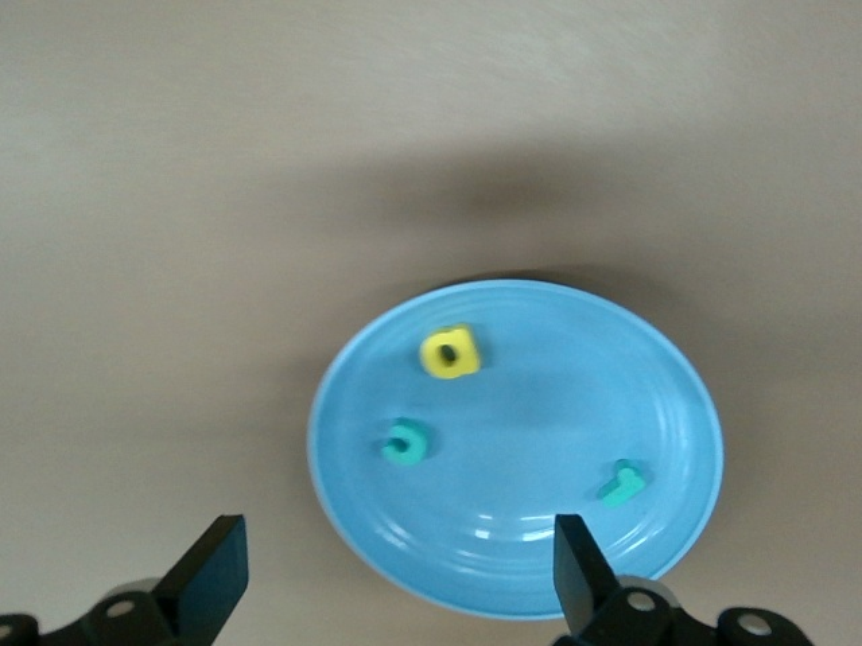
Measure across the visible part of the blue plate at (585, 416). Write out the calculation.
Physical size ≈ 19.3 cm
Edges: (331, 520), (695, 373)
Size in pixels = √((695 - 331)² + (520 - 373)²) = 393 px
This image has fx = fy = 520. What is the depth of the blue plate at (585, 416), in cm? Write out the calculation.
Depth = focal length × physical size / size in pixels = 520 × 19.3 / 393 = 25.5 cm
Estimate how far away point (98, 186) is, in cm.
25.0
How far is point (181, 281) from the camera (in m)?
0.264
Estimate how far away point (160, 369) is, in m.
0.286
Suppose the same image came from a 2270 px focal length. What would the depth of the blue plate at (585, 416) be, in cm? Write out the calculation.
Depth = focal length × physical size / size in pixels = 2270 × 19.3 / 393 = 111.5 cm
